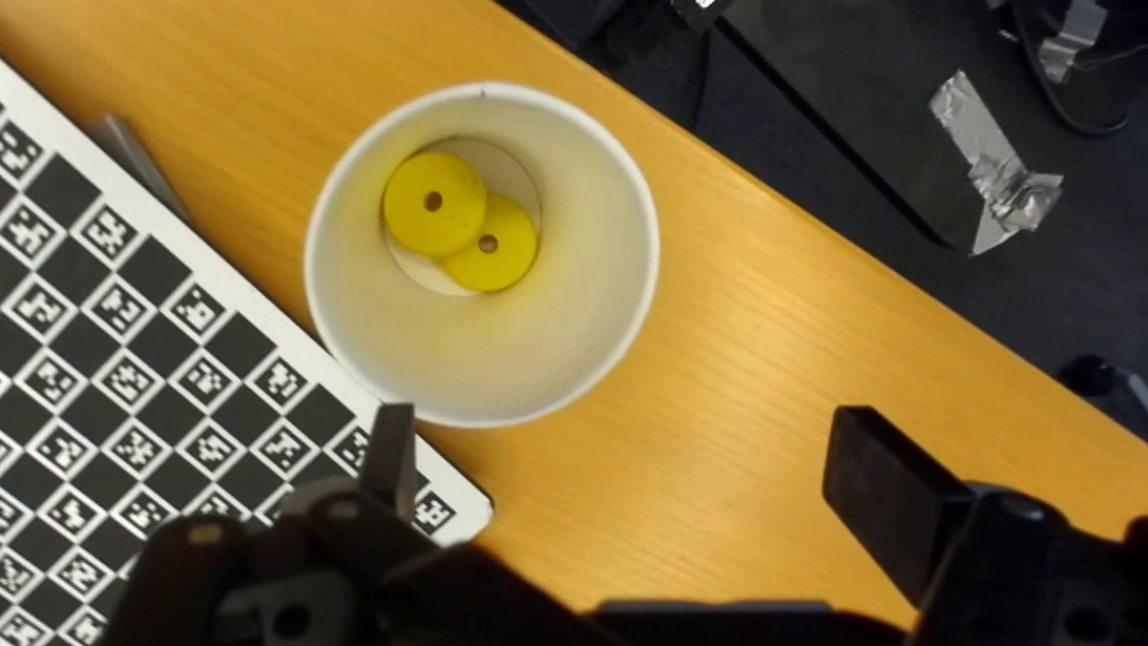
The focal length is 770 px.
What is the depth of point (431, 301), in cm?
28.5
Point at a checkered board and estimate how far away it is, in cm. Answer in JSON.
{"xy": [67, 391], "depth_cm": 28.9}
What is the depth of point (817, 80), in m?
0.347
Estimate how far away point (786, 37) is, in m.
0.341
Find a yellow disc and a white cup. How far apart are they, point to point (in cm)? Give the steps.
Yellow disc: at (436, 188), depth ≈ 27.0 cm
White cup: at (487, 356), depth ≈ 24.2 cm
Gap across the image ≈ 6.1 cm
Depth gap = 27.0 − 24.2 = 2.8 cm
Distance = √(gap across the image² + depth gap²) = √(6.1² + 2.8²) = 6.7 cm
